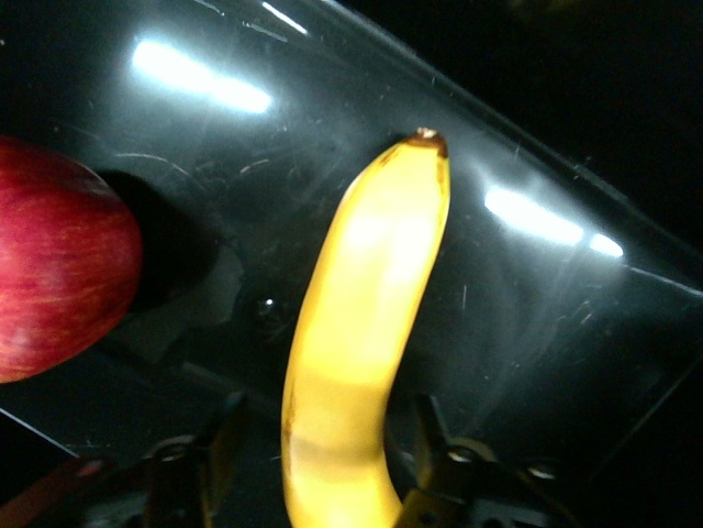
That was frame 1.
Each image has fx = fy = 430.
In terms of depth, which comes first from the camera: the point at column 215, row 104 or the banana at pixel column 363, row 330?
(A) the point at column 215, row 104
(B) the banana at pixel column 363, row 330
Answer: B
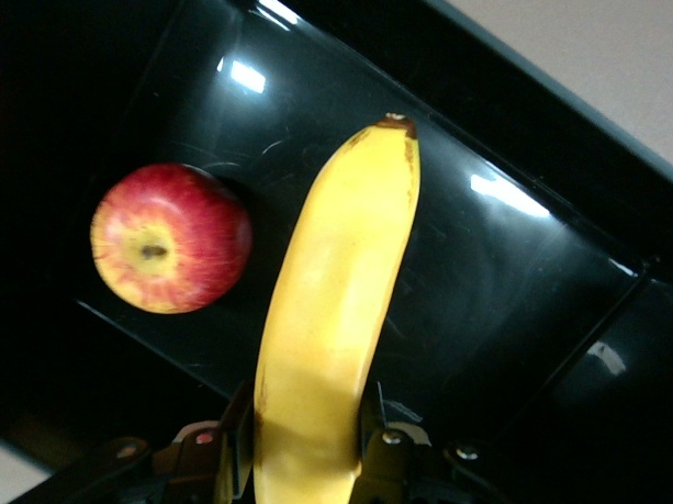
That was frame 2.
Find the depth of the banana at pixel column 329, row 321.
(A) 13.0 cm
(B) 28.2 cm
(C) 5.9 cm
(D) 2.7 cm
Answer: A
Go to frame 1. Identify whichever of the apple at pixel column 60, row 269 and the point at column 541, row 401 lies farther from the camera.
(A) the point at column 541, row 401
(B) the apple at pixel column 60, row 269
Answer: A
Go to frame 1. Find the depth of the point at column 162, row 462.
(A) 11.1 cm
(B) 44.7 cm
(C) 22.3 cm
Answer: A
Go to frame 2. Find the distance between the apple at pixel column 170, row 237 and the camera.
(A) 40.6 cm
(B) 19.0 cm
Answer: B
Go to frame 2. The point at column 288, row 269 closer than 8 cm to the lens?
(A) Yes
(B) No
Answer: B
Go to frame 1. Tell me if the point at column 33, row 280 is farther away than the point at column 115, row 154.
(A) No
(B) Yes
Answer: A
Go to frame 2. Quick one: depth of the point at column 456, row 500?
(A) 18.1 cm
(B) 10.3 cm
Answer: B
